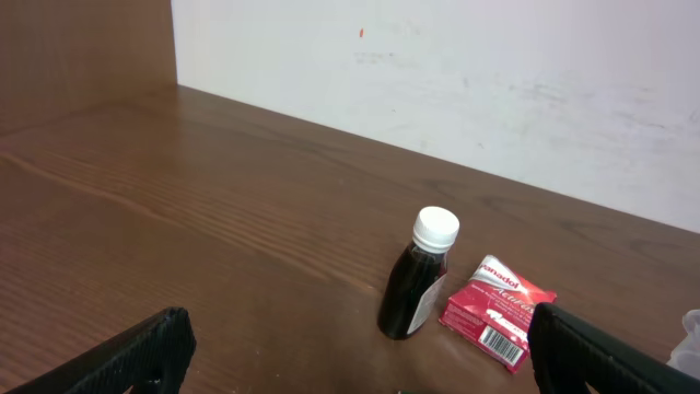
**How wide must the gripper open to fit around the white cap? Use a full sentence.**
The physical width of the white cap comes out to 2.8 centimeters.

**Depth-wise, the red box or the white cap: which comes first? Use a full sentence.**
Of the white cap and the red box, the one nearer the lens is the white cap.

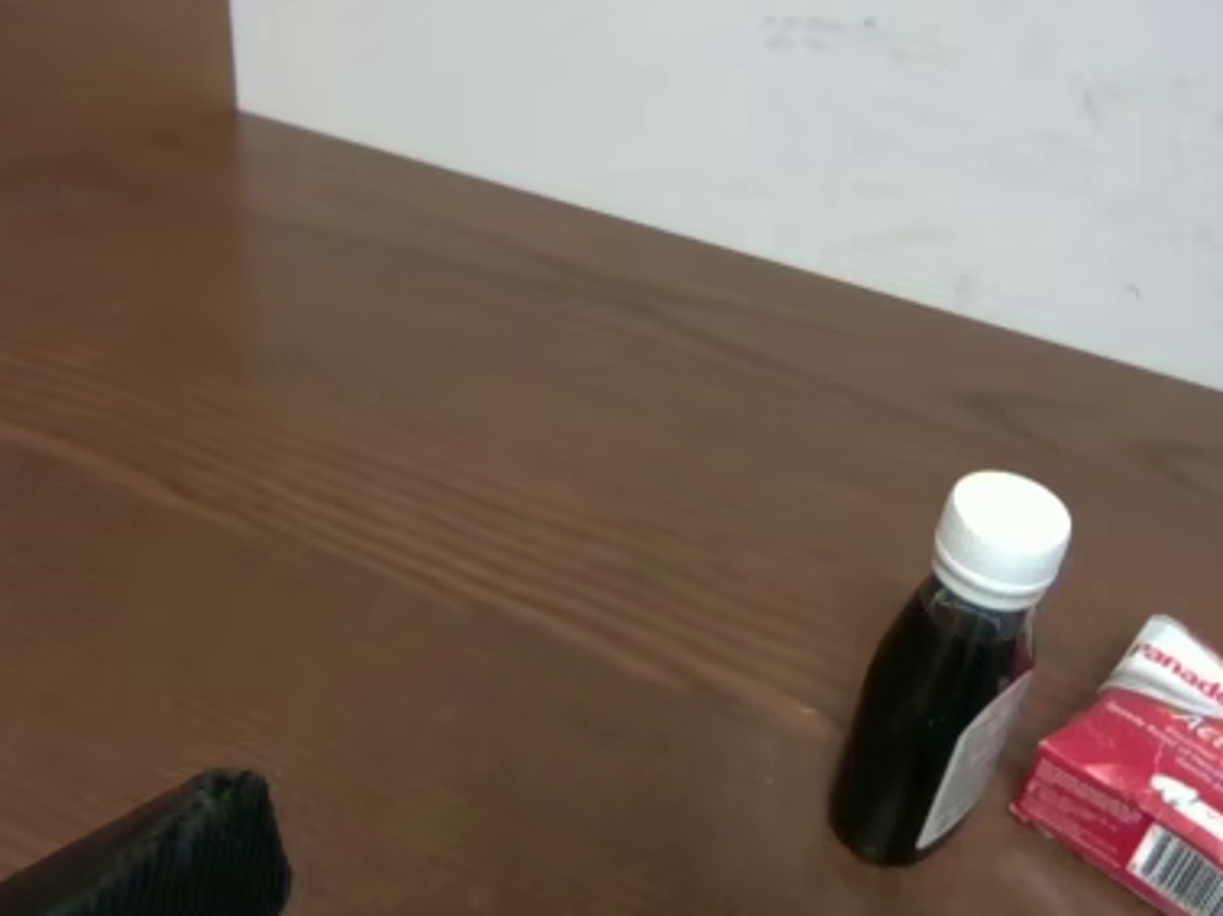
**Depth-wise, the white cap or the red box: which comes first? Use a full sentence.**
Of the red box and the white cap, the one nearer the lens is the white cap.

